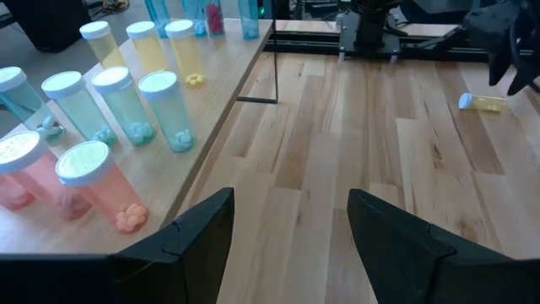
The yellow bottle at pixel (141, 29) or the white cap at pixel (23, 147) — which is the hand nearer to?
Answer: white cap
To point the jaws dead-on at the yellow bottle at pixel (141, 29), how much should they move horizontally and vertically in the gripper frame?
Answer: 13.3 cm to the left, 7.8 cm up
